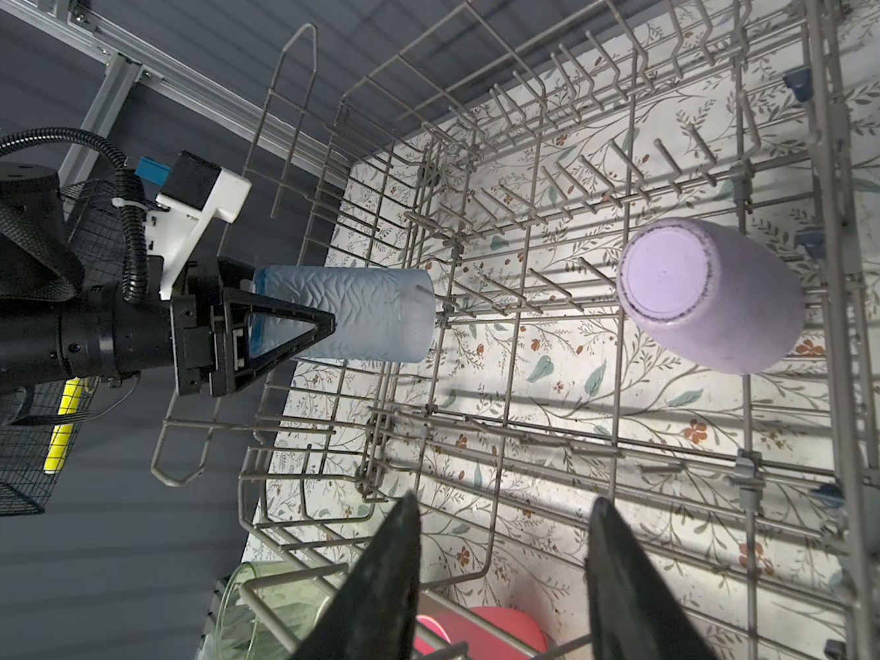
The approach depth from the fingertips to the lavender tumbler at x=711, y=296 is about 4 inches.
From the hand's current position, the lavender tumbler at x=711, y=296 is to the right.
